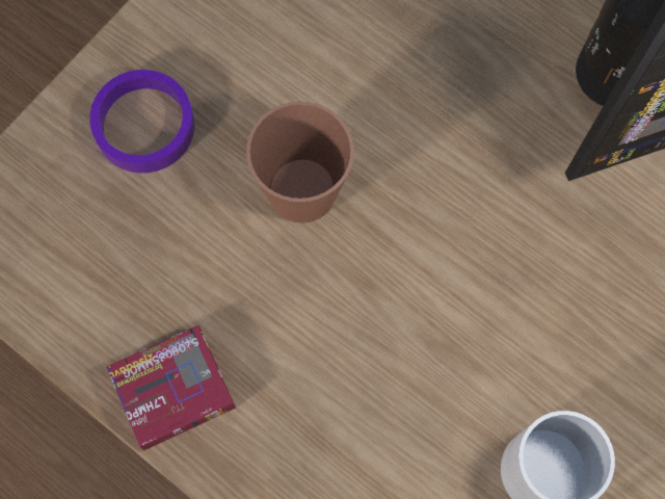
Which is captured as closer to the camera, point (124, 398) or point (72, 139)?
point (124, 398)

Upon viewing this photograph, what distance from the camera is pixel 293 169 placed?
103.1 cm

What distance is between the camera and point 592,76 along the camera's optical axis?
102.5 cm

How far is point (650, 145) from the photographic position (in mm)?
887

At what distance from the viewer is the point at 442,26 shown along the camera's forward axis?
1.078 metres

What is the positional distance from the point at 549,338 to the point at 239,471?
293 millimetres

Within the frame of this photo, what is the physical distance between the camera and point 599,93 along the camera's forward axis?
1.038 m

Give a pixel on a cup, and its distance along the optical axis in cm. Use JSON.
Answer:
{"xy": [300, 159], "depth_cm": 103.3}

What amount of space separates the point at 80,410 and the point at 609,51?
94.4 cm

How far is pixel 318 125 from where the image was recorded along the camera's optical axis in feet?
3.190

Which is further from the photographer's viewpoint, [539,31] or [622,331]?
[539,31]

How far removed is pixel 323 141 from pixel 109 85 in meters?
0.207

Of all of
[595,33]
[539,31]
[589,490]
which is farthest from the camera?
[539,31]

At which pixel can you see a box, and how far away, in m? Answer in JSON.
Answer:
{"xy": [170, 388], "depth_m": 0.951}

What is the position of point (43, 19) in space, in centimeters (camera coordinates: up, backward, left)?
(36.0, -176.3, 45.2)

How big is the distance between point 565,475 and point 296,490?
0.228 metres

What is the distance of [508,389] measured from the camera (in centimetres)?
97.8

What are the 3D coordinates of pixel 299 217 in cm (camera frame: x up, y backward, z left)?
(2.8, -99.5, 2.9)

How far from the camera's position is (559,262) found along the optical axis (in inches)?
39.82
